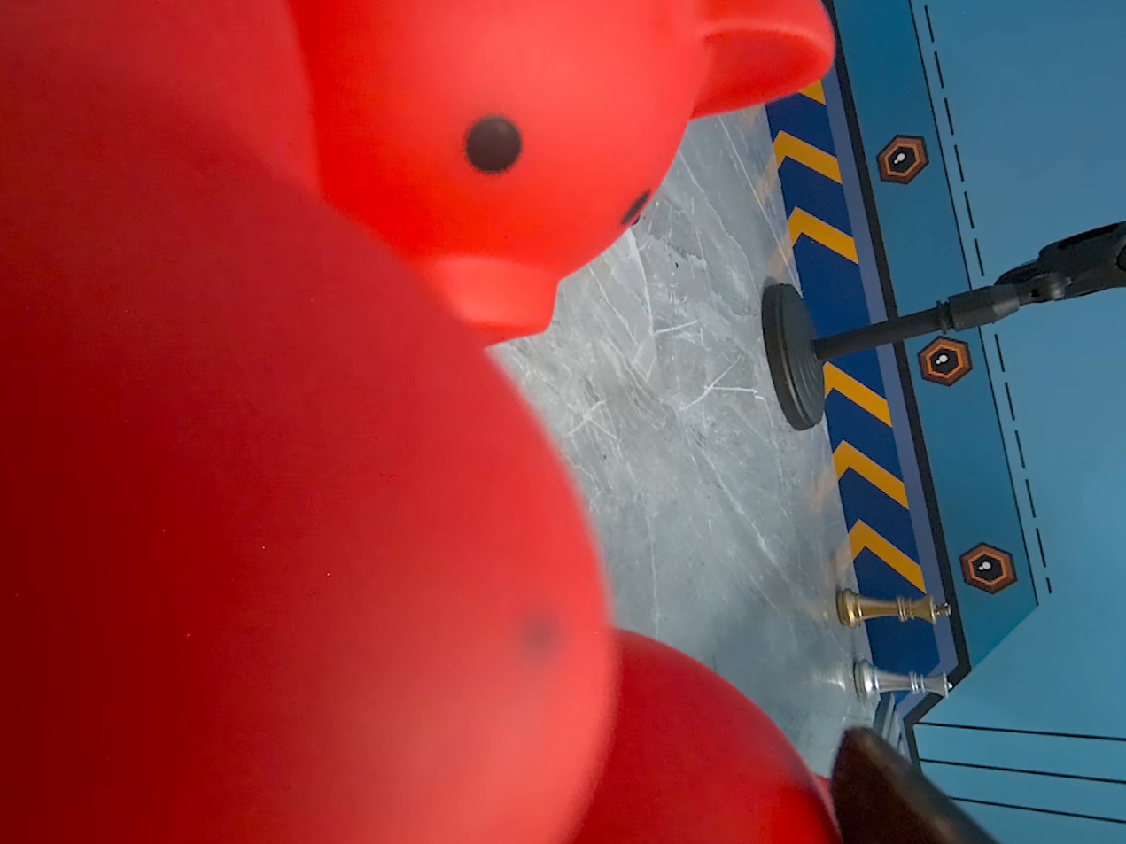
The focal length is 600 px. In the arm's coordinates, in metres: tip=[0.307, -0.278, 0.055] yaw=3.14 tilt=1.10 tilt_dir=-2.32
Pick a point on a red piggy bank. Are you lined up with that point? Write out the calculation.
Red piggy bank: at (518, 44)
Where the gripper would land if lowered vertically: (557, 765)
Offset right in the image ≈ -0.039 m
Offset up in the image ≈ 0.086 m
Image right, in the arm's axes = (cos(yaw), sin(yaw)) = (cos(3.14), sin(3.14)) = (-1.000, 0.002)
Image up, in the arm's axes = (-sin(yaw), cos(yaw)) = (-0.002, -1.000)
Move = offset right × image right + offset up × image up = -0.039 × (-1.000, 0.002) + 0.086 × (-0.002, -1.000) = (0.039, -0.086) m
Target = tip + move = (0.307, -0.278) + (0.039, -0.086) = (0.346, -0.364) m
Length of the move = √(0.039² + (-0.086)²) = 0.094 m
Lined up (within 0.02 m)? 0.094 ≥ 0.02, so no
